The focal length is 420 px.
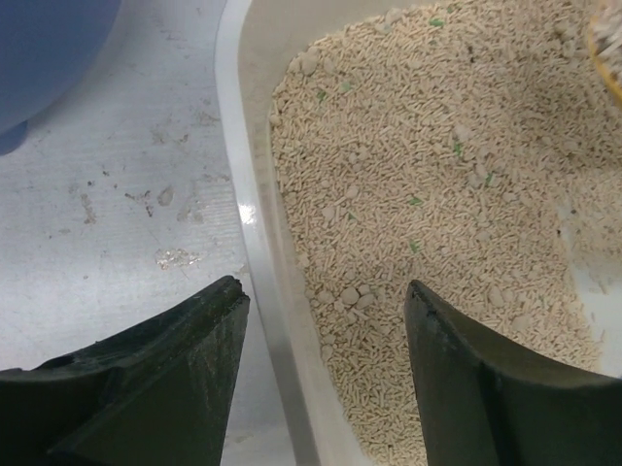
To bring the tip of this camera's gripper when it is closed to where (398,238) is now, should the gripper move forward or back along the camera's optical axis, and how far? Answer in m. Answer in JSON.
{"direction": "forward", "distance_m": 0.066}

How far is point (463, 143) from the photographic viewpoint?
0.706 feet

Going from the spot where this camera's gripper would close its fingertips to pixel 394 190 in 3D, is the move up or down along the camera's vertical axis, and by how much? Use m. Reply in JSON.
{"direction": "up", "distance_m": 0.041}

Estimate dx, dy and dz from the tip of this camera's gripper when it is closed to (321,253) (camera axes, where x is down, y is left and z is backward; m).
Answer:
(-0.008, -0.001, -0.069)

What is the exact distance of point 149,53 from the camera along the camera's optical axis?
0.228 metres

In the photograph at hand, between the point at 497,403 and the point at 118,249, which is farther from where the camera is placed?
the point at 118,249

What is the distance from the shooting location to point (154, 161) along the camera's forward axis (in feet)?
0.737

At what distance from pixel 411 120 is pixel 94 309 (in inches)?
7.38

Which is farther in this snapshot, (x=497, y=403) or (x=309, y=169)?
(x=309, y=169)

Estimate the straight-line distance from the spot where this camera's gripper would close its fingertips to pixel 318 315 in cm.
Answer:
7.8

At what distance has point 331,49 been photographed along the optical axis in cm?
21.2

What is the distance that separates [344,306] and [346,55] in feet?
0.421

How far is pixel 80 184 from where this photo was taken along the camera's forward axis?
221 mm

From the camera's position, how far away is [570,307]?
23.6 centimetres

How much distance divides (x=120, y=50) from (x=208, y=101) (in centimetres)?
5.1

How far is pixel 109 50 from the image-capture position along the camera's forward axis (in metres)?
0.226

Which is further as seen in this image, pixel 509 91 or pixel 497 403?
pixel 509 91

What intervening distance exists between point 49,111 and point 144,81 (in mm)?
49

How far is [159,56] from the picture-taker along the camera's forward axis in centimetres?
22.8

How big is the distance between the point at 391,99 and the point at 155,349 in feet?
0.572

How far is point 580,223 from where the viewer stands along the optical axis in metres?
0.241

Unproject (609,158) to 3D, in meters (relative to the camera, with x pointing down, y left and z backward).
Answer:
(-0.045, -0.182, -0.243)

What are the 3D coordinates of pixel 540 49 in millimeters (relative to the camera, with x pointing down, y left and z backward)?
(-104, -130, -229)

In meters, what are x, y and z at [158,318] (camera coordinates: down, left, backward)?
(0.021, 0.037, -0.104)

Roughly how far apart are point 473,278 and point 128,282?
0.594 feet
